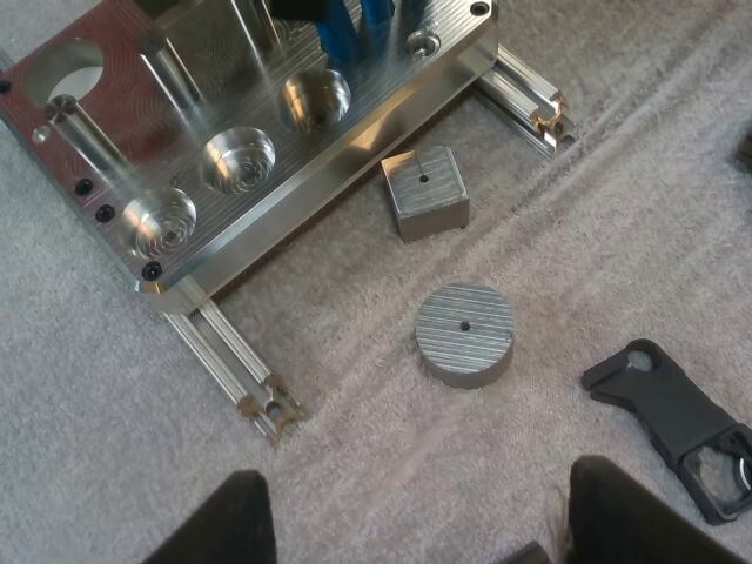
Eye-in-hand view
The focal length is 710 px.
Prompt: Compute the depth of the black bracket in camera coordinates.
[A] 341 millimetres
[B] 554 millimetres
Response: A

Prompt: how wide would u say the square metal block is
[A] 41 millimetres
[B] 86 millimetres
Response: A

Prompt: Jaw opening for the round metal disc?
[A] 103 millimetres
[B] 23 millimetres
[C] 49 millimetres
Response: C

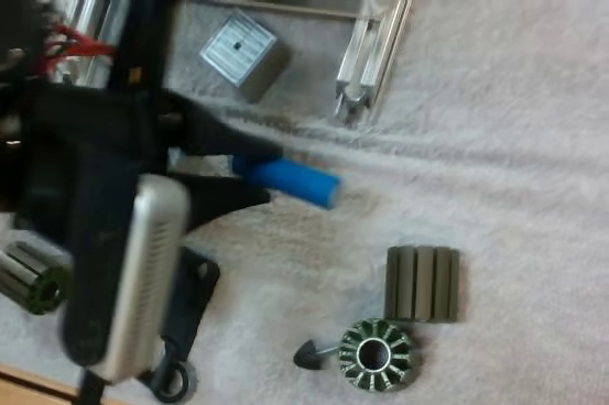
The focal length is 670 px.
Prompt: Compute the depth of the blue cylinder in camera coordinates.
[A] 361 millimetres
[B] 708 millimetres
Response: A

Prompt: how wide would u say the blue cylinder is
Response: 17 millimetres

